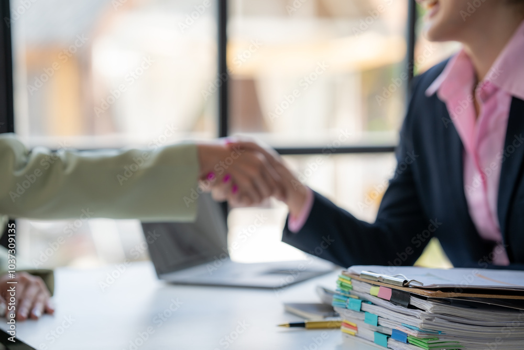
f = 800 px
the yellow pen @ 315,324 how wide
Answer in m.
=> About 0.012 meters.
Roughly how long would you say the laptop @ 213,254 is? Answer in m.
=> About 0.356 meters.
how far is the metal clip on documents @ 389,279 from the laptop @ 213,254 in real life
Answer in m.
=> About 0.538 meters.
